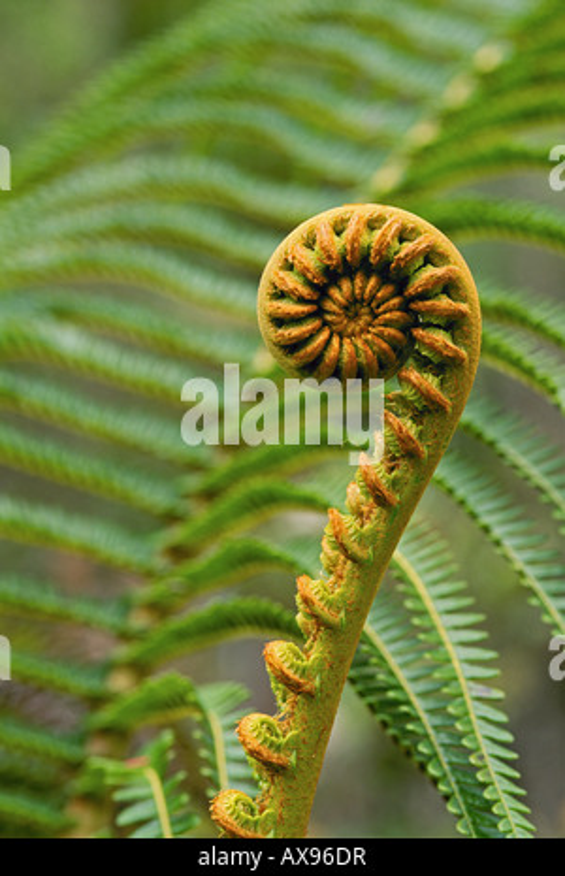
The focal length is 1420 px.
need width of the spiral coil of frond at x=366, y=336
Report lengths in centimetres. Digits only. 5.1
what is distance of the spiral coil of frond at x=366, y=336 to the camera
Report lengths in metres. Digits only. 0.368
